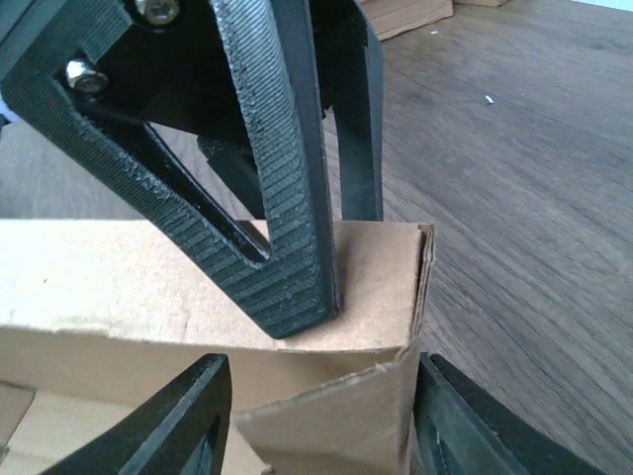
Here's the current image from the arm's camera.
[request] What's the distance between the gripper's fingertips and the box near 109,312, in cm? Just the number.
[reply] 5.5
